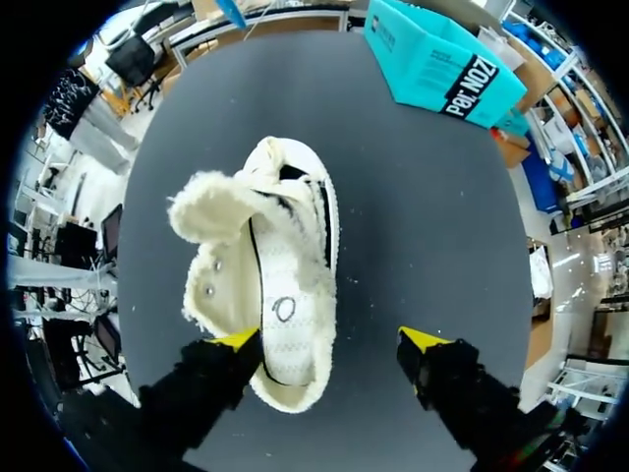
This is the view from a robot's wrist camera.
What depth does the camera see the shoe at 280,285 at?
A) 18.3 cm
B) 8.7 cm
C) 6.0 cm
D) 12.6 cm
A
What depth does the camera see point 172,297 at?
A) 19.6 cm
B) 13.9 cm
A
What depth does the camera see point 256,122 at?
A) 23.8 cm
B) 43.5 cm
A
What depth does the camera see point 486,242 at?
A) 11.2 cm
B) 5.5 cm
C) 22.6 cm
C
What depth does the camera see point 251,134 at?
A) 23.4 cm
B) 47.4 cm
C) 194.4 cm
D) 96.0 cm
A
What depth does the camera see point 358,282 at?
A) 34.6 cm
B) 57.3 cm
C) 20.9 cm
C
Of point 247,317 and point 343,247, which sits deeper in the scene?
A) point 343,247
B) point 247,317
A
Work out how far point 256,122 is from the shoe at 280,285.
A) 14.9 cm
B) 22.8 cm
B
